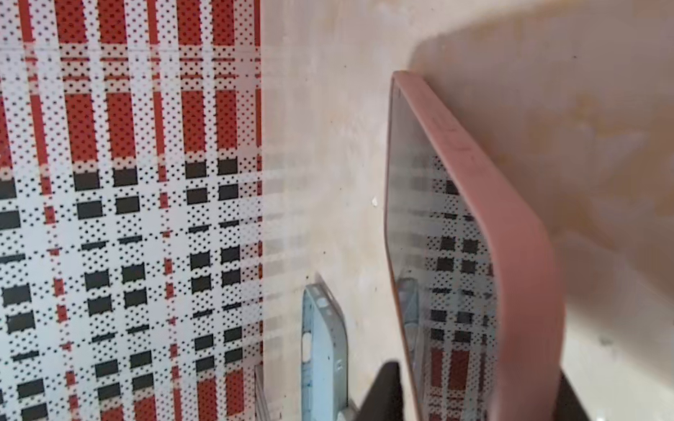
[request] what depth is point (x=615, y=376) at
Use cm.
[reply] 11.4cm
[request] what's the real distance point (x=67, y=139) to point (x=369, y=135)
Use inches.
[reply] 16.9in
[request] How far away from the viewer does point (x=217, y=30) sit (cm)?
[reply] 57.0cm
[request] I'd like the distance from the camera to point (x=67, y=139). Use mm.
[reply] 577mm
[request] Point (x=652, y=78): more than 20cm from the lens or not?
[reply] no
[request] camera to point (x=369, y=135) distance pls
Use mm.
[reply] 257mm
